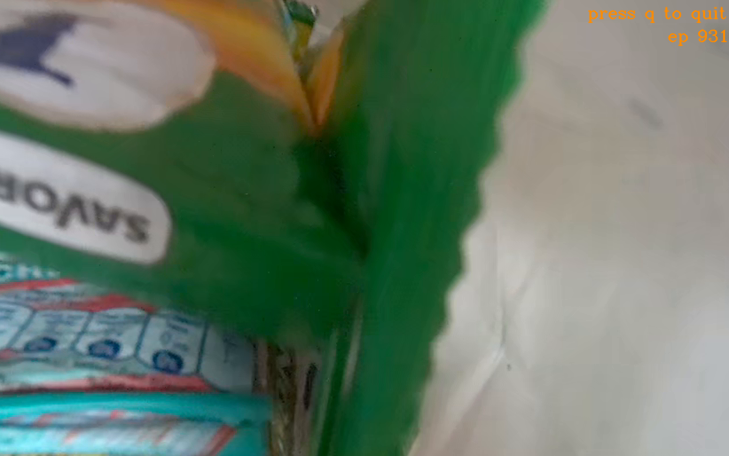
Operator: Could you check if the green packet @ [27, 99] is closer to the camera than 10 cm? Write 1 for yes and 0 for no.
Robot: 1
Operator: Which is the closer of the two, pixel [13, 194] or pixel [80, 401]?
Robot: Pixel [13, 194] is closer to the camera.
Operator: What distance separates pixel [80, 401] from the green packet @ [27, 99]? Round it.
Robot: 4 cm or so.
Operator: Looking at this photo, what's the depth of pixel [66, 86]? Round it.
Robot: It's 7 cm away.
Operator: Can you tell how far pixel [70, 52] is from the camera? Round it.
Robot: It's roughly 7 cm from the lens.
